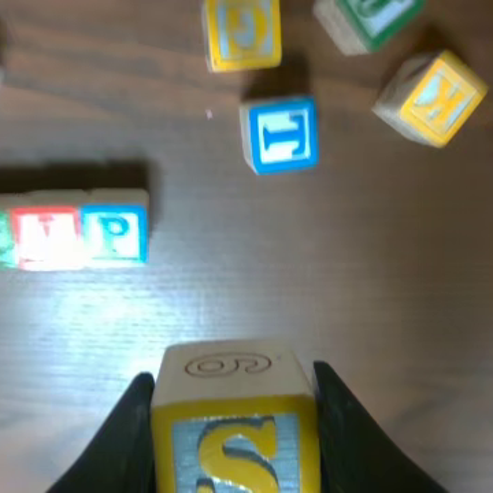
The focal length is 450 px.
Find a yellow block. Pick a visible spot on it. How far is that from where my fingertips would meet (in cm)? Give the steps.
Where the fingertips would meet: pixel (220, 407), depth ~ 9.5 cm
Yellow block: pixel (230, 36), depth ~ 18.6 cm
Ahead = object depth - fingertip depth = 18.6 - 9.5 = 9.1 cm
Right of the fingertips ~ 0.4 cm
Down from the fingertips ~ -12.2 cm
Total distance = sqrt(ahead**2 + right**2 + down**2) = sqrt(9.1**2 + 0.4**2 + (-12.2)**2) = 15.2 cm
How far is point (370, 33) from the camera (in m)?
0.19
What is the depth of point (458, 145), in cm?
24.5
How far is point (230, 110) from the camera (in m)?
0.23
